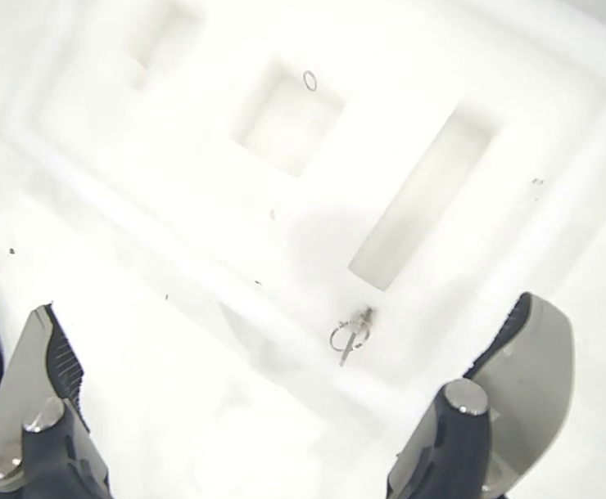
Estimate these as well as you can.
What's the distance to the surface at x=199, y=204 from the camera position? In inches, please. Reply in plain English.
The distance from the camera to the surface at x=199, y=204 is 8.7 inches.
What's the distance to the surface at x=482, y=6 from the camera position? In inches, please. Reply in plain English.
The distance from the camera to the surface at x=482, y=6 is 8.0 inches.
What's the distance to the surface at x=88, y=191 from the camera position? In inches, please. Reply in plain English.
The distance from the camera to the surface at x=88, y=191 is 9.8 inches.
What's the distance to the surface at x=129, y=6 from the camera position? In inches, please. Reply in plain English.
The distance from the camera to the surface at x=129, y=6 is 9.4 inches.
